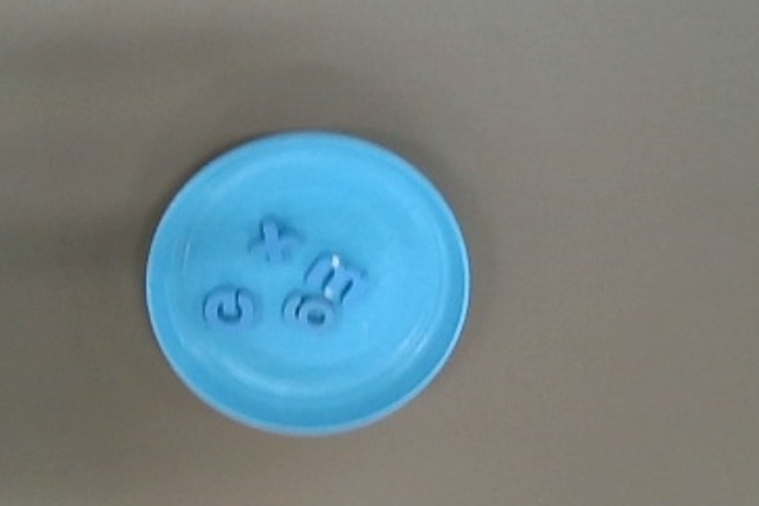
check: width of the blue plate at pixel (306, 264) < 80 mm?
no
